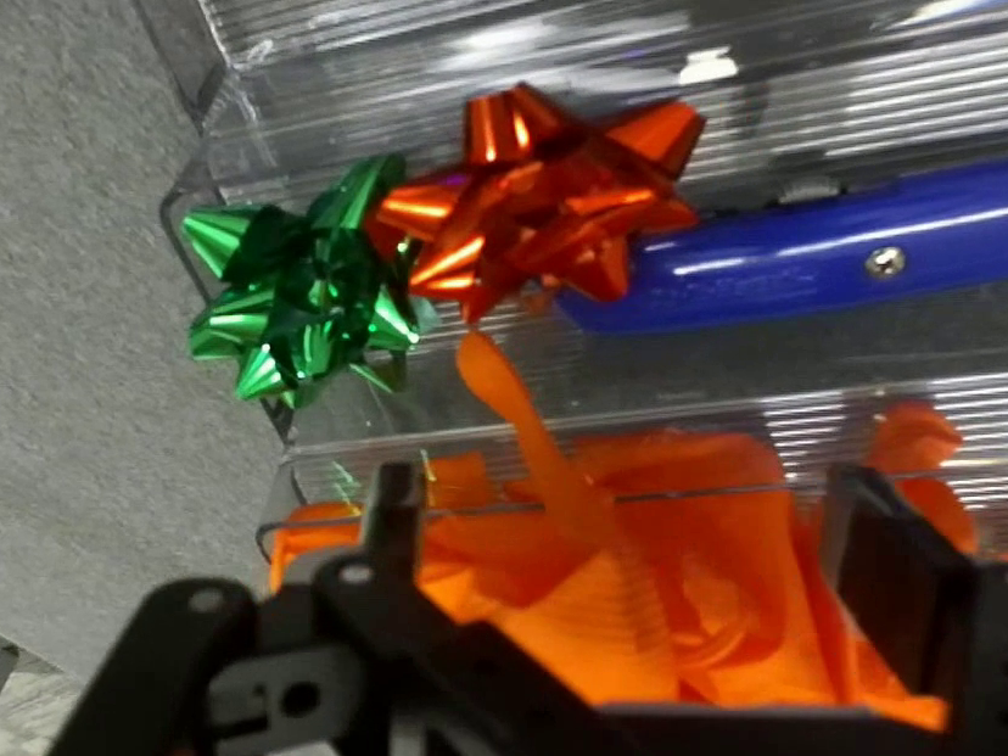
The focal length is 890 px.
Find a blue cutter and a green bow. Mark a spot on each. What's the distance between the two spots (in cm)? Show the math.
Blue cutter: at (868, 245), depth ~ 19.8 cm
Green bow: at (308, 289), depth ~ 20.7 cm
Offset in the image plane ~ 12.6 cm
Depth offset = 20.7 - 19.8 = 0.9 cm
Distance = sqrt(offset in the image plane**2 + depth offset**2) = sqrt(12.6**2 + 0.9**2) = 12.6 cm
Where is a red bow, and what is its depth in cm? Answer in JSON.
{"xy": [539, 202], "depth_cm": 19.1}
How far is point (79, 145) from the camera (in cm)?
26.8
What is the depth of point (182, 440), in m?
0.357
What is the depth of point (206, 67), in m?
0.242
